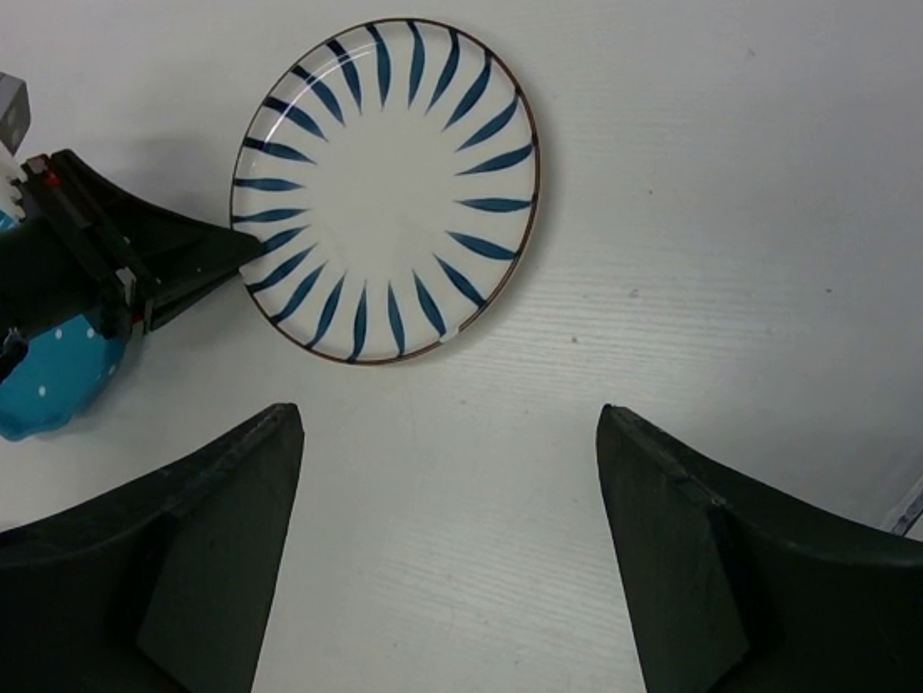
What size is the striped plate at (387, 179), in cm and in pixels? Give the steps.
True span ≈ 20.8 cm
Edges: (384, 20), (384, 362)
Apparent span = 362 − 20 = 342 px
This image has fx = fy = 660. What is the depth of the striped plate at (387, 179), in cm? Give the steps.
Distance = focal length × true span / apparent span = 660 × 20.8 / 342 = 40.1 cm
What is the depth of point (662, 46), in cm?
33.9
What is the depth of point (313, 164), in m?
0.41
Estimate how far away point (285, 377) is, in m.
0.41
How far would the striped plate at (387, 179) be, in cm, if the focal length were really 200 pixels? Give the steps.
Distance = focal length × true span / apparent span = 200 × 20.8 / 342 = 12.2 cm
